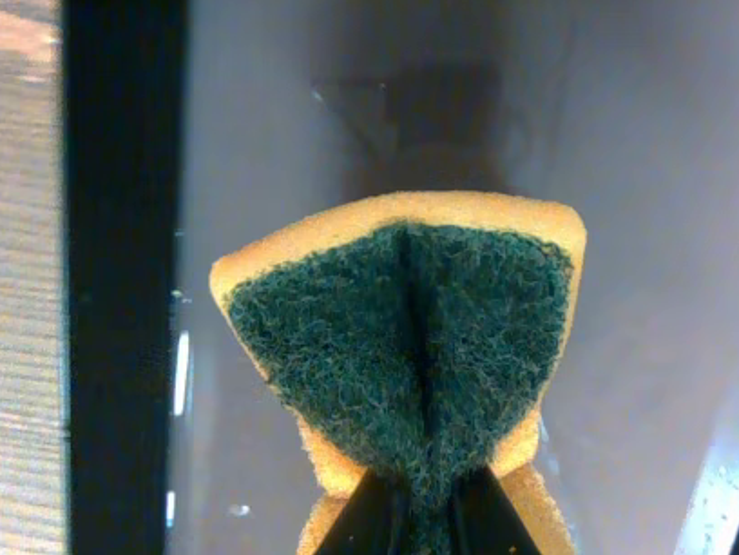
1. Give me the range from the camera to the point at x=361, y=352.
About 3.4 inches.
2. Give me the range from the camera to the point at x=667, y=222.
About 5.8 inches.
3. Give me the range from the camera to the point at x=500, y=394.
About 3.3 inches.
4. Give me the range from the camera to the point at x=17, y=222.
About 6.7 inches.
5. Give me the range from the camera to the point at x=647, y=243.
About 5.9 inches.
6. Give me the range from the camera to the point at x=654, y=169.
About 5.7 inches.
